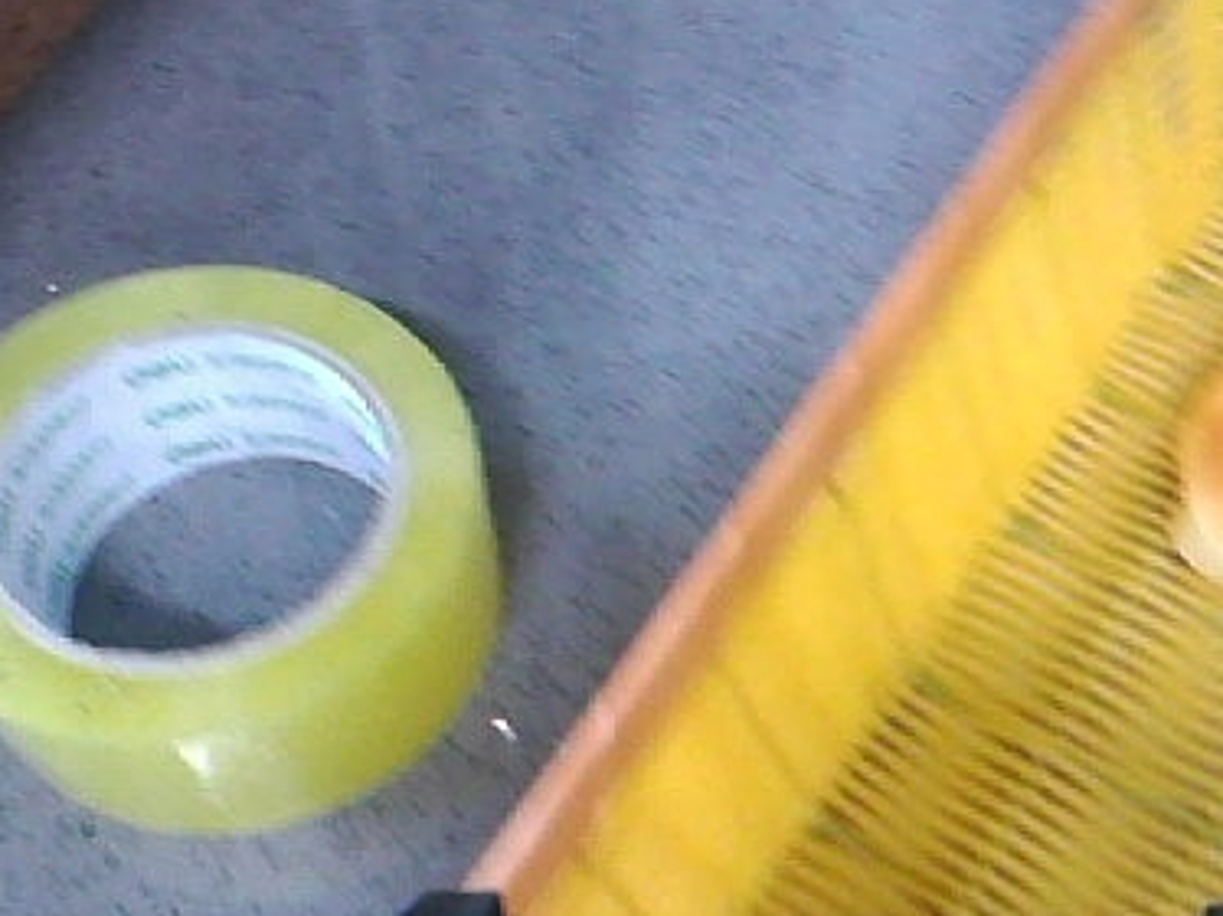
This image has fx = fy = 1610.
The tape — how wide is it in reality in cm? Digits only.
12.2
